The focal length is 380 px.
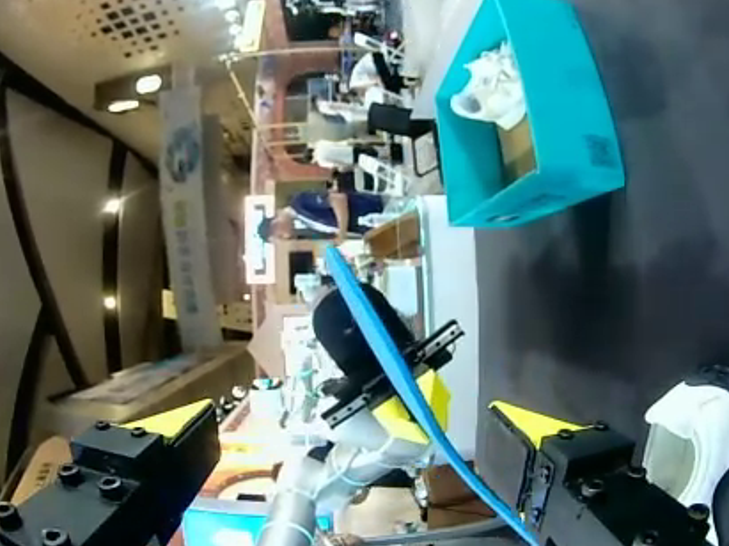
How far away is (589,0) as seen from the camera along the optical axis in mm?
350

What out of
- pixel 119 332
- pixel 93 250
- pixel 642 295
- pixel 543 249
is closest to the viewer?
pixel 642 295

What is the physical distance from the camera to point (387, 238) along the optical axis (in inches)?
62.77

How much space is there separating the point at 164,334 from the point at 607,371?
7874mm

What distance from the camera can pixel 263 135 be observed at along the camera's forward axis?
20.980 ft

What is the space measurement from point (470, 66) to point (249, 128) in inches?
265.73

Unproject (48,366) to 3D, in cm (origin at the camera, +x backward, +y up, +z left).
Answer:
(-405.2, -143.2, 479.9)

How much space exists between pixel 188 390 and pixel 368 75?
5538mm

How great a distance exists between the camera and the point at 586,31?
0.38 metres

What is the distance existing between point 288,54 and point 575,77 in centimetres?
649.1

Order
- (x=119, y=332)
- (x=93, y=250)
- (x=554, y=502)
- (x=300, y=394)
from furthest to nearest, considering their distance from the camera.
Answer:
(x=119, y=332) → (x=93, y=250) → (x=300, y=394) → (x=554, y=502)

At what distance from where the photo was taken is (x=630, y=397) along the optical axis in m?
0.37

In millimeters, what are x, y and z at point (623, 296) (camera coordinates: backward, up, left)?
(-401, -31, -337)

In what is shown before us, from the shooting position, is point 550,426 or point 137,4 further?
point 137,4

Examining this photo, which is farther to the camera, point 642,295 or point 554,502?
point 642,295

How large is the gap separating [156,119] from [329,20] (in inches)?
141.25

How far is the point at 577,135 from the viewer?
0.37 metres

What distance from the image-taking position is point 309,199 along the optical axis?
2.52m

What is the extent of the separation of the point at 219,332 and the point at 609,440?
7326 mm

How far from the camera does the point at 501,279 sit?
812 millimetres

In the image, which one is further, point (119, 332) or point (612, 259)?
point (119, 332)

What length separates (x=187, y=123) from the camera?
5726 millimetres

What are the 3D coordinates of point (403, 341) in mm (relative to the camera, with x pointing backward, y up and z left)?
(-312, -58, -33)
